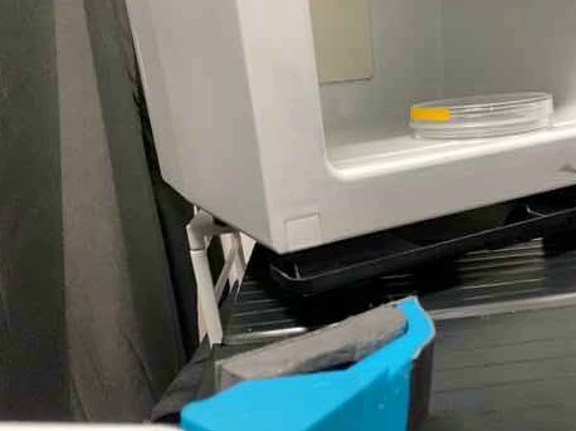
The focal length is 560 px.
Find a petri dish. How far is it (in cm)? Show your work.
Pixel: (487, 116)
Endpoints: (410, 121), (553, 110)
Size in the image = √((553 − 410)² + (121 − 110)²) = 143 px
Actual size ≈ 9.2 cm
Depth = focal length × actual size ÷ size in the image = 560 × 9.2 ÷ 143 = 36.0 cm
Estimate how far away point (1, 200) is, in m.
0.67
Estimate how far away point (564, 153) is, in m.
0.35
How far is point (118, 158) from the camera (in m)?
0.71
